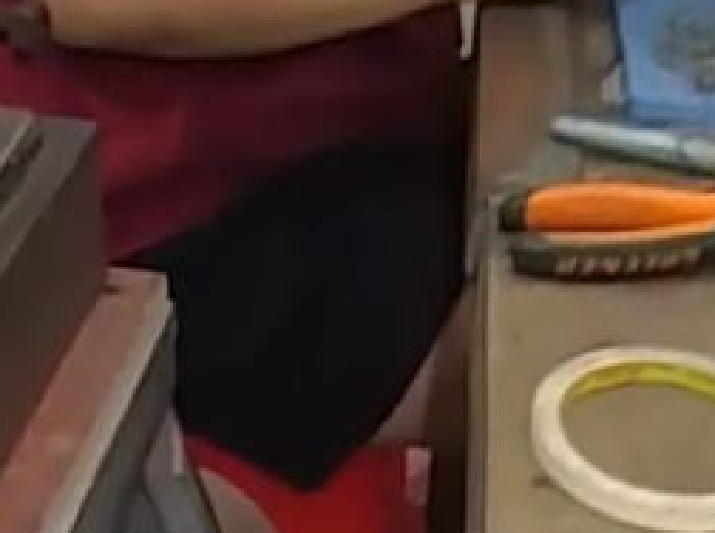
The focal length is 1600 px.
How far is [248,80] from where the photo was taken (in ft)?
2.77

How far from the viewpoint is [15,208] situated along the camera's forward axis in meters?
0.58

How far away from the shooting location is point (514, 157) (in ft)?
2.45

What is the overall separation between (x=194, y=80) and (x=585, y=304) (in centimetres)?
28.2

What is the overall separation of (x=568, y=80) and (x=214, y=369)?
0.28 metres

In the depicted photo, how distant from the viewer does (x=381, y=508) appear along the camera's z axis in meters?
1.32

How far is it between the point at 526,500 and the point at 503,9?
377 millimetres

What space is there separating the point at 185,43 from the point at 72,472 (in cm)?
26.4

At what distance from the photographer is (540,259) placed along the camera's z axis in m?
0.65

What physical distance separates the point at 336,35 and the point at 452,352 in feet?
0.59

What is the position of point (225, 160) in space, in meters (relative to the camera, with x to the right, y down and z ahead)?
(-0.075, -0.061, 0.945)

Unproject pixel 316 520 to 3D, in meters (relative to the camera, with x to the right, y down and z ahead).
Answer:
(-0.034, 0.205, 1.296)

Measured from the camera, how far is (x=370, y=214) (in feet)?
3.39

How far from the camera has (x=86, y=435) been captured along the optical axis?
0.62m

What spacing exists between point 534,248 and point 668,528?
0.16 m

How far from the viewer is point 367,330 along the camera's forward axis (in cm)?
91.6

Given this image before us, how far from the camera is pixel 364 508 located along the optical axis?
4.312ft

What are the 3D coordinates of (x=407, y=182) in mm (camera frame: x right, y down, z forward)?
(32, -53, 1029)
